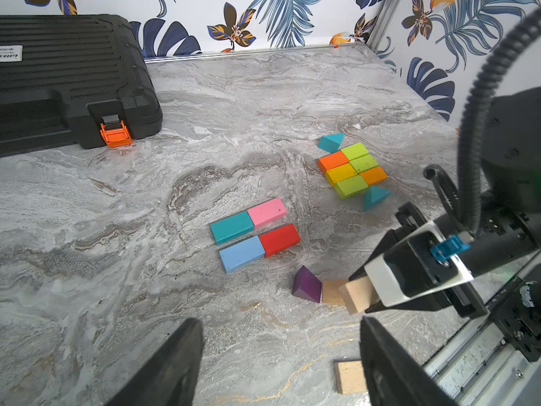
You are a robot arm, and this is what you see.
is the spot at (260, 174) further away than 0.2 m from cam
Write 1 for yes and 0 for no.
1

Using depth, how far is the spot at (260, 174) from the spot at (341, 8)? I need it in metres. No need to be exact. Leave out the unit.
0.60

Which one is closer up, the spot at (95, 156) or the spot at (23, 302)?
spot at (23, 302)

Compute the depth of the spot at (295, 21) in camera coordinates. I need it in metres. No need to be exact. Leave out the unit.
0.66

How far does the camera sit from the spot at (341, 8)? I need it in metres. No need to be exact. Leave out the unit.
0.69

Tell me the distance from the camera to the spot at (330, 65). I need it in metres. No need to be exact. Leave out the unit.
0.68

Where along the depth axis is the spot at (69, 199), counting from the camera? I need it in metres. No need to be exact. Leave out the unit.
0.36

